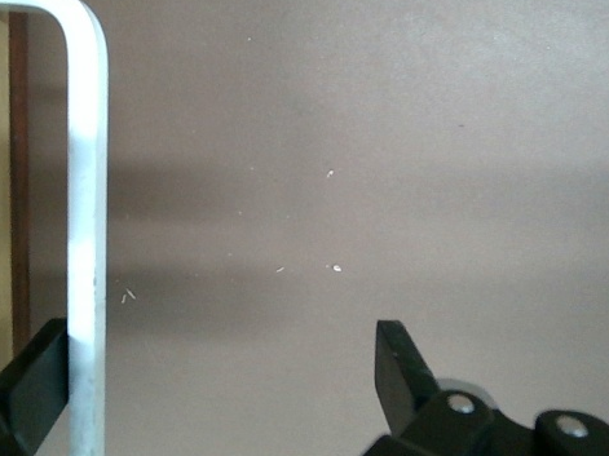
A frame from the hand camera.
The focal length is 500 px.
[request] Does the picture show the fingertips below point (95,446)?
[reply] no
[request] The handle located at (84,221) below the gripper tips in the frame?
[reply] no
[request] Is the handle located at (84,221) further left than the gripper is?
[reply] yes
